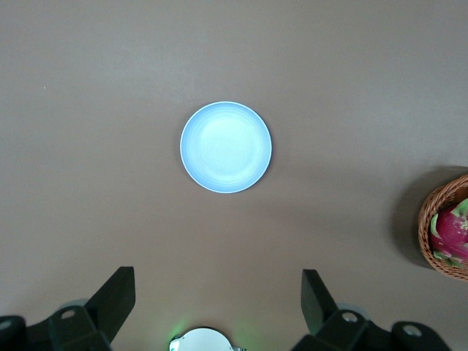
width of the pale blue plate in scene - 0.20 meters
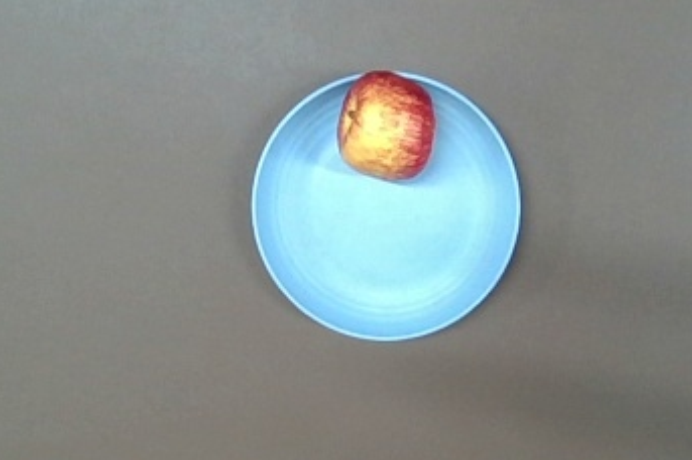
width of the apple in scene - 0.07 meters
